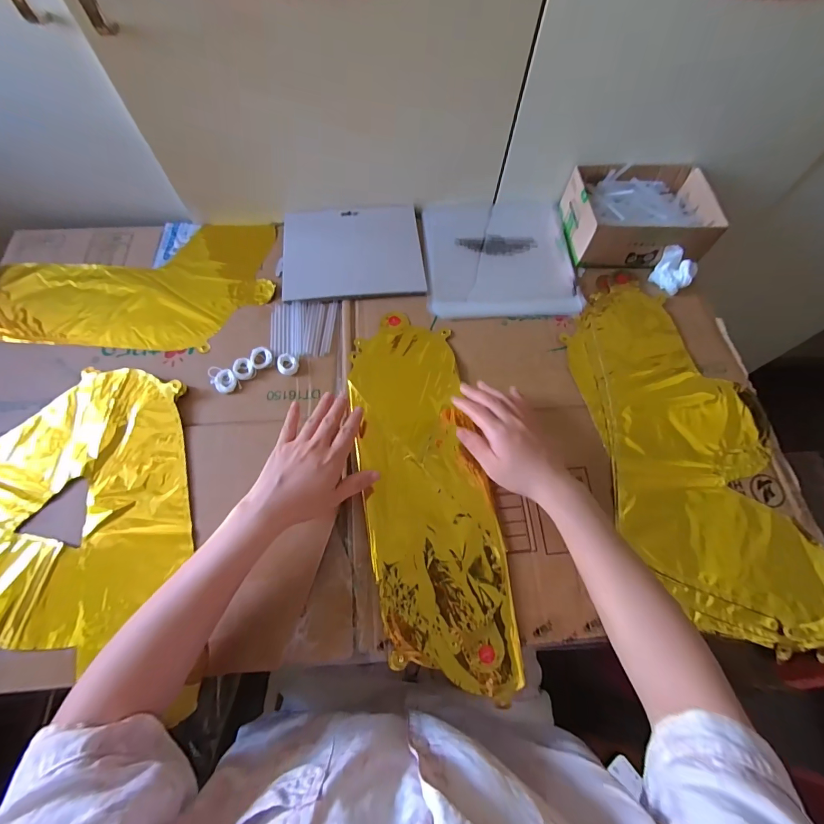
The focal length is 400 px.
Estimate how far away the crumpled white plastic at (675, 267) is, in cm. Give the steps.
Endpoints: (683, 249), (656, 287)
Actual size ≈ 6.4 cm
Size in the image = √((683 - 656)² + (287 - 249)²) = 47 px
Distance from the camera = focal length · actual size / size in the image = 400 · 6.4 / 47 = 54.5 cm
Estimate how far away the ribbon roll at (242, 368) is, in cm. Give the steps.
Endpoints: (231, 369), (256, 369)
Actual size ≈ 3.0 cm
Size in the image = 256 - 231 = 25 px
Distance from the camera = focal length · actual size / size in the image = 400 · 3.0 / 25 = 48.0 cm
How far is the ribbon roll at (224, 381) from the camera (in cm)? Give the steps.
Endpoints: (210, 381), (238, 381)
Actual size ≈ 3.4 cm
Size in the image = 238 - 210 = 28 px
Distance from the camera = focal length · actual size / size in the image = 400 · 3.4 / 28 = 48.6 cm
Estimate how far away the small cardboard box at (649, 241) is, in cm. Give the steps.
Endpoints: (561, 216), (726, 216)
Actual size ≈ 23.6 cm
Size in the image = 726 - 561 = 165 px
Distance from the camera = focal length · actual size / size in the image = 400 · 23.6 / 165 = 57.2 cm
